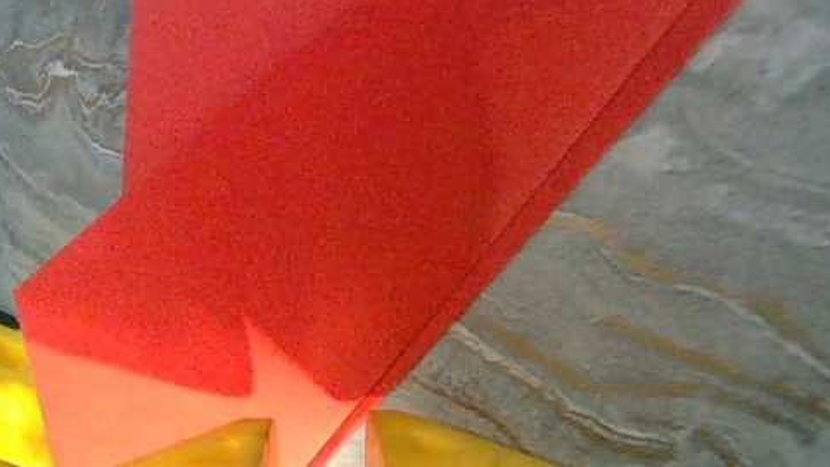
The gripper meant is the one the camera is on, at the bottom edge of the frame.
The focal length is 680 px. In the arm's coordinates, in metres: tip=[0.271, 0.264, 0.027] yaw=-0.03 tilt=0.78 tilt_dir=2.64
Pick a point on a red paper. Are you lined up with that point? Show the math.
Red paper: at (331, 191)
Where the gripper would land if lowered vertically: (360, 424)
Error right in the image ≈ 0.000 m
Error up in the image ≈ 0.035 m
Image right, in the arm's axes = (cos(yaw), sin(yaw)) = (cos(-0.03), sin(-0.03)) = (1.000, -0.030)
Image up, in the arm's axes = (-sin(yaw), cos(yaw)) = (0.030, 1.000)
Move = error right × image right + error up × image up = 0.000 × (1.000, -0.030) + 0.035 × (0.030, 1.000) = (0.001, 0.035) m
New position = tip + move = (0.271, 0.264) + (0.001, 0.035) = (0.272, 0.299) m
Distance to move = √(0.001² + 0.035²) = 0.035 m
Lined up (within 0.02 m)? 0.035 ≥ 0.02, so no
